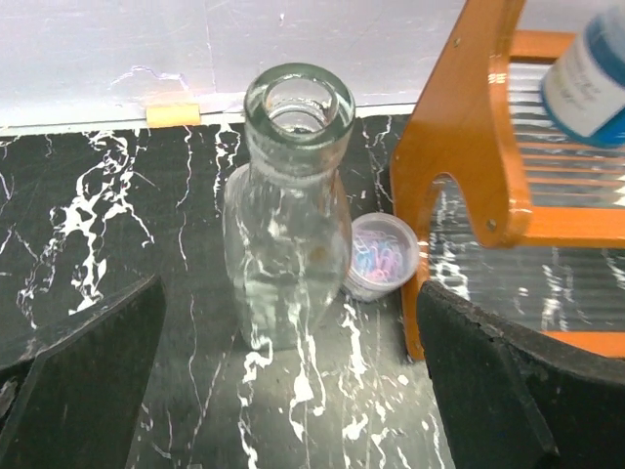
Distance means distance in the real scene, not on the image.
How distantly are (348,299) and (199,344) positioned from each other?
0.414 feet

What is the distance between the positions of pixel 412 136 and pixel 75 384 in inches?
12.29

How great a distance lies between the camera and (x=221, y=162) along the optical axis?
39.6 centimetres

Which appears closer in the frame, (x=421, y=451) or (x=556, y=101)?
(x=556, y=101)

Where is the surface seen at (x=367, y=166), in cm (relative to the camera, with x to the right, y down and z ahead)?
(5.3, -6.5, 41.1)

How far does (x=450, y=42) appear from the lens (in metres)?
0.275

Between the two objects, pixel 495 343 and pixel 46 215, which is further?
pixel 46 215

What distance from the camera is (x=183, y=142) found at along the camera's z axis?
1.314 feet

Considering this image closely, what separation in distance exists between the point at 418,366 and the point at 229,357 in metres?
0.151

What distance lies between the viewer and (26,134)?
1.267 ft

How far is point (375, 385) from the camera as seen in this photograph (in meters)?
0.332

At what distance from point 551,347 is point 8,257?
39.4cm

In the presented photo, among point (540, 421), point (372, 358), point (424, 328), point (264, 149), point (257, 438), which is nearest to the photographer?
point (540, 421)

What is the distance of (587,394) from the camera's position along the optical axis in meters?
0.064

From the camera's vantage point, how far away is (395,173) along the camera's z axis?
392mm

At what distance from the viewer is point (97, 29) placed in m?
0.333

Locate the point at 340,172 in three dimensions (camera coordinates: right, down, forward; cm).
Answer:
(2.6, -5.9, 40.5)
